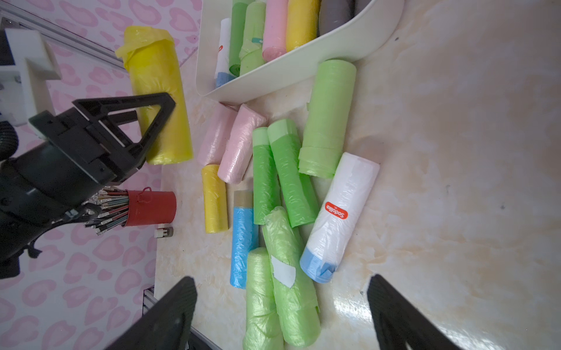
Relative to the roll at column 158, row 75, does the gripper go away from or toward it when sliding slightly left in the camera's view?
toward
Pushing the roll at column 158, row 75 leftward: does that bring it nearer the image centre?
no
